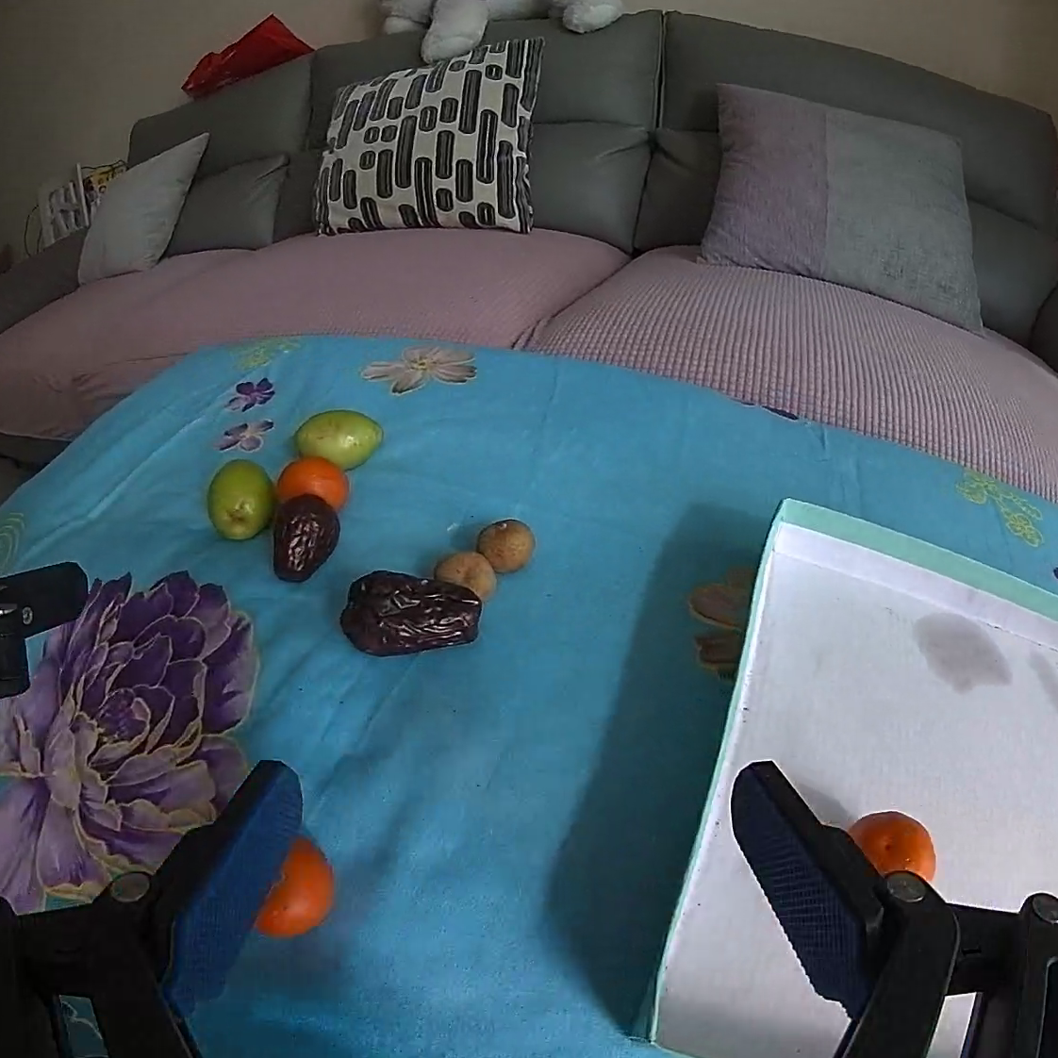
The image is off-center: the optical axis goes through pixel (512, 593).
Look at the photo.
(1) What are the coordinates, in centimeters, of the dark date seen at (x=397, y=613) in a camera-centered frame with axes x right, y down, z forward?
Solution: (-4.4, 0.2, 22.1)
